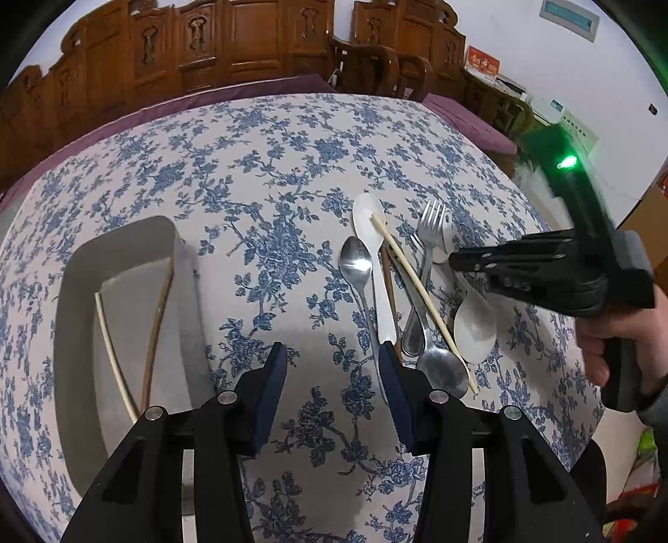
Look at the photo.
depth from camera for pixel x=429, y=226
about 274 mm
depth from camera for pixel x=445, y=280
about 238 mm
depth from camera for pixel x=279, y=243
about 232 mm
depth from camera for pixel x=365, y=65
about 609 mm
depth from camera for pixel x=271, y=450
about 144 mm
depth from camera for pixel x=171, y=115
about 376 mm
